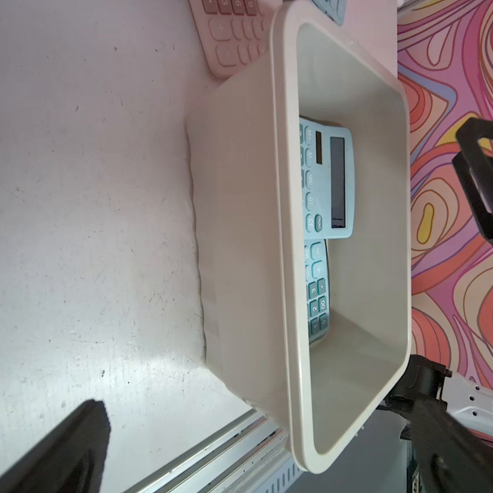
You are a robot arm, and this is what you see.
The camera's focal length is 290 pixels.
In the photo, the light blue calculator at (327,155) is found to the right of the gripper.
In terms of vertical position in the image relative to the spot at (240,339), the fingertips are further down.
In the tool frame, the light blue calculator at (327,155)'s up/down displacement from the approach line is 0.034 meters up.
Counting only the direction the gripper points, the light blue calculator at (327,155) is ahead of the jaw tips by 0.274 meters.
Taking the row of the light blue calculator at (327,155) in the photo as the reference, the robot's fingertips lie below it.
